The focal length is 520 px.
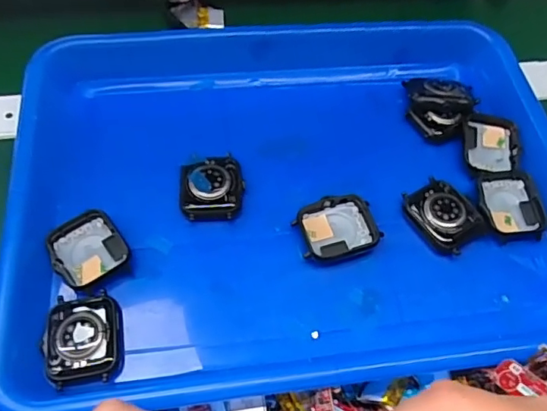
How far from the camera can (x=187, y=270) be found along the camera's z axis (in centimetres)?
29.0

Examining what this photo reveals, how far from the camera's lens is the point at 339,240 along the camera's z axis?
0.978 ft

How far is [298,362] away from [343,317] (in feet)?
0.115

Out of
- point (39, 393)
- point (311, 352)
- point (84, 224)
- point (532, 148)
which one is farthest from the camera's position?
point (532, 148)

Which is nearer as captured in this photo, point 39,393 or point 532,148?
point 39,393

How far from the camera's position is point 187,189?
306 mm

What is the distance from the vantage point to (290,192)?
32.2 cm

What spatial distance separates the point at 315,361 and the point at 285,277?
1.90 inches

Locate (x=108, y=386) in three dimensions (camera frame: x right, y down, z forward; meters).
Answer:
(-0.081, 0.088, 0.252)

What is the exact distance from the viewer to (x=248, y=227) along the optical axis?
30.4 cm

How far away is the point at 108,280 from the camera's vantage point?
28.1cm

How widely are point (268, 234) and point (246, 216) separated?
1.8 cm

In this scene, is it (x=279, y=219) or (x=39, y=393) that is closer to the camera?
(x=39, y=393)

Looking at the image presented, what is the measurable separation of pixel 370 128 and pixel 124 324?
20.3cm

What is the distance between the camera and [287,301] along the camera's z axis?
0.922 ft

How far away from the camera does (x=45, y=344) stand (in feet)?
0.842

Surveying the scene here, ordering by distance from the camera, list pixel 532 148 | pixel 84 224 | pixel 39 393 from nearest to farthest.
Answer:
1. pixel 39 393
2. pixel 84 224
3. pixel 532 148

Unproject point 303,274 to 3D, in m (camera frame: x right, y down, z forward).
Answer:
(0.017, 0.039, 0.288)

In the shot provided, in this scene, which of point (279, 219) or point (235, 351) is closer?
point (235, 351)

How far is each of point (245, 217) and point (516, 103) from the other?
0.658 ft

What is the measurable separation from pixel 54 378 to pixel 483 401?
0.197 meters

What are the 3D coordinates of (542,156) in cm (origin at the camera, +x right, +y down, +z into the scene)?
(17.0, -3.1, 32.5)

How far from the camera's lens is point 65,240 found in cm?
29.1
